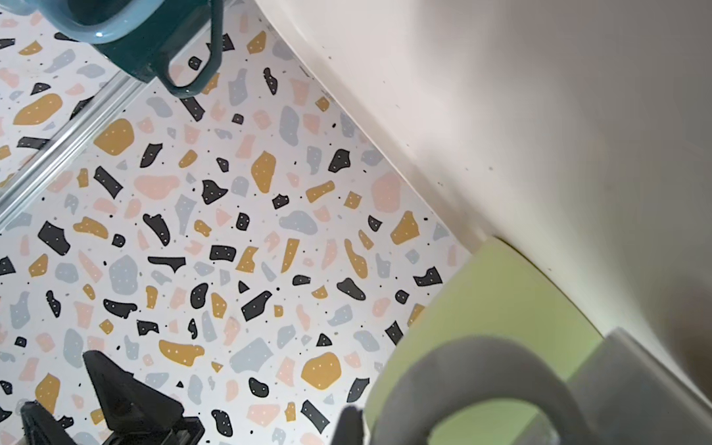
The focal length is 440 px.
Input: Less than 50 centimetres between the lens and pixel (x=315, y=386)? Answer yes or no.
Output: no
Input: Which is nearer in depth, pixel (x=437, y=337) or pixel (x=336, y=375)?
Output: pixel (x=437, y=337)
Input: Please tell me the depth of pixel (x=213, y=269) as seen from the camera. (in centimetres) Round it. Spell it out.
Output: seventy-seven centimetres
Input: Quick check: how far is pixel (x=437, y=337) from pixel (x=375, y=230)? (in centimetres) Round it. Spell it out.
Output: fifty-three centimetres
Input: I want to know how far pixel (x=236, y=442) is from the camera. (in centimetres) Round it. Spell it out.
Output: seventy-nine centimetres
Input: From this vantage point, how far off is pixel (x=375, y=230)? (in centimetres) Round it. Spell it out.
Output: seventy-four centimetres
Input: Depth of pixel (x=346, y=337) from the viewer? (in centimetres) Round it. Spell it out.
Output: seventy-six centimetres
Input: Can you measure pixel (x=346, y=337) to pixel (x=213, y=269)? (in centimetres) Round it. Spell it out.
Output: twenty-five centimetres
